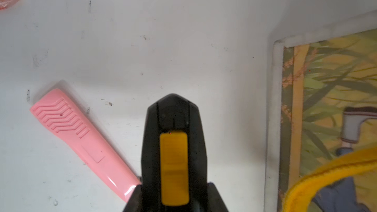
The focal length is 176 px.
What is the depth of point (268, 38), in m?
0.25
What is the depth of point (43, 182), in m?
0.18
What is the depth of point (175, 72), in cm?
22.0
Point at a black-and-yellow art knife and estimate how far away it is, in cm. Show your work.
Pixel: (173, 152)
Edges: (142, 173), (206, 172)
Size in pixels = √((206 − 142)² + (173 − 172)²) = 64 px
Physical size ≈ 3.0 cm
Distance = focal length × physical size / size in pixels = 176 × 3.0 / 64 = 8.2 cm
